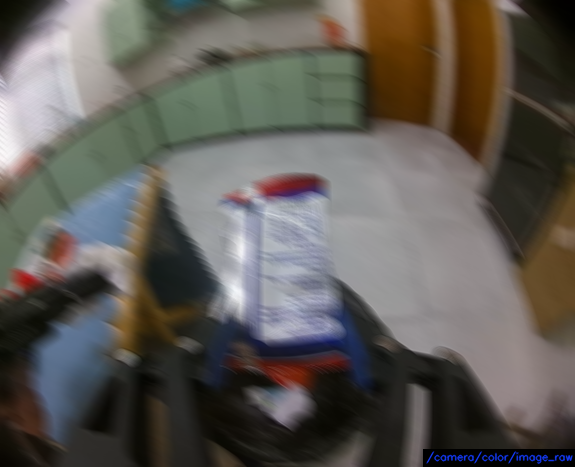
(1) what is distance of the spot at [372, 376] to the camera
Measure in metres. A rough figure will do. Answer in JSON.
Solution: {"answer_m": 0.06}
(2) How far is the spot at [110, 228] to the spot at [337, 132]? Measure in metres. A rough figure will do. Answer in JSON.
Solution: {"answer_m": 1.93}
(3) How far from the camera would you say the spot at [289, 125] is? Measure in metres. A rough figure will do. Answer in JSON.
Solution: {"answer_m": 1.78}
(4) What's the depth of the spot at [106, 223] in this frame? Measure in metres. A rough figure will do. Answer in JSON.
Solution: {"answer_m": 0.28}
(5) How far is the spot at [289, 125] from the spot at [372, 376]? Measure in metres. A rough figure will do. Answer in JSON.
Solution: {"answer_m": 2.05}
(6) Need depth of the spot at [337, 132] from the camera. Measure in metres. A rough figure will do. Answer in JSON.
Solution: {"answer_m": 1.77}
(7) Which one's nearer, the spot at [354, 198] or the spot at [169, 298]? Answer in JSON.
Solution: {"answer": "spot at [169, 298]"}
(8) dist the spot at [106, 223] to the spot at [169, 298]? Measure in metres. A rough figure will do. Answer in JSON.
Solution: {"answer_m": 0.43}
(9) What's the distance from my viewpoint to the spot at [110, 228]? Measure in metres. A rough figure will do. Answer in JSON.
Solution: {"answer_m": 0.27}
